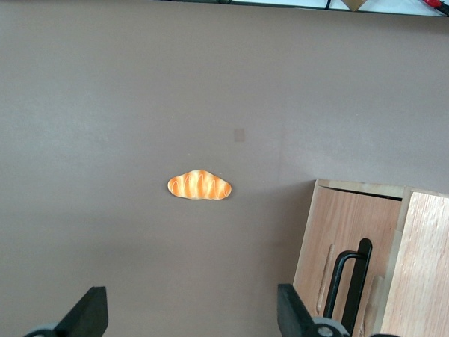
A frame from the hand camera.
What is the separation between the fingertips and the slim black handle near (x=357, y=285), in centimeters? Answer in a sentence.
The distance separating the slim black handle near (x=357, y=285) from the fingertips is 31.0 cm.
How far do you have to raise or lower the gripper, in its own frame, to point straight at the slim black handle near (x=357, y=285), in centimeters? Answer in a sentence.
The TCP, moving up or down in the gripper's own frame to center on the slim black handle near (x=357, y=285), needs to go 11.8 cm down.
